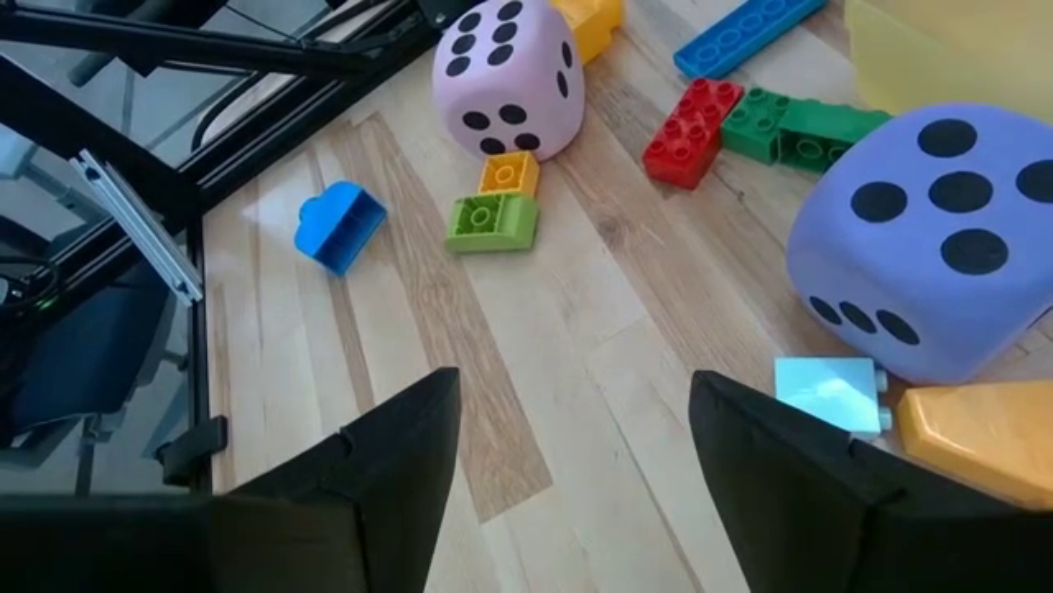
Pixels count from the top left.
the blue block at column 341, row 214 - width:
5.4 centimetres.
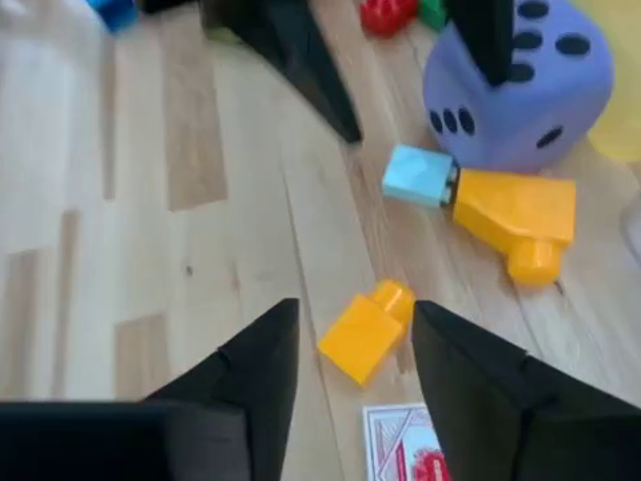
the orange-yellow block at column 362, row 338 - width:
3.2 centimetres.
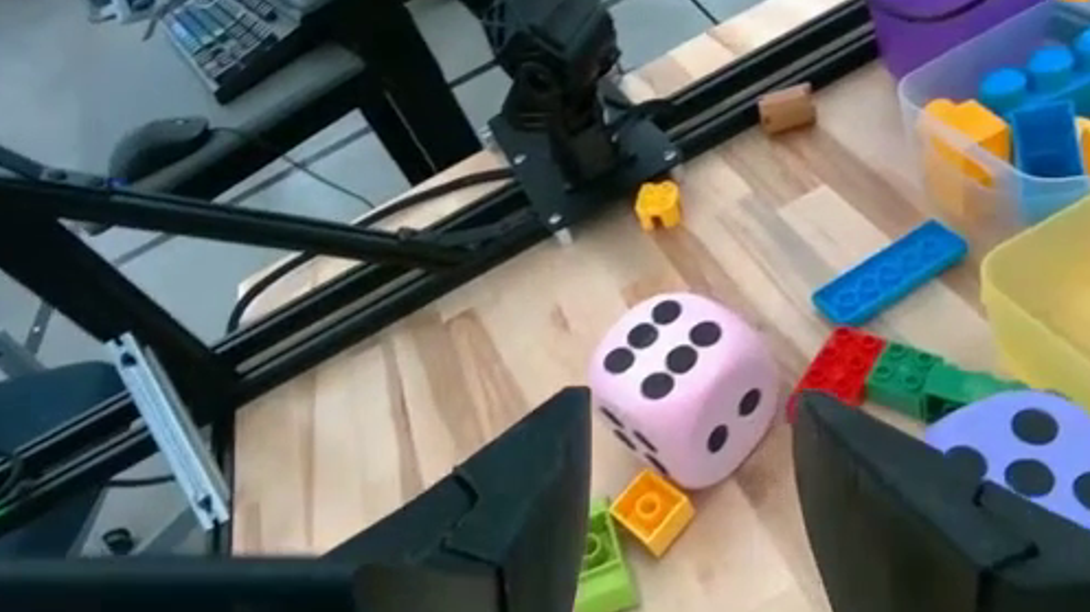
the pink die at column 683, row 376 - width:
10.2 centimetres.
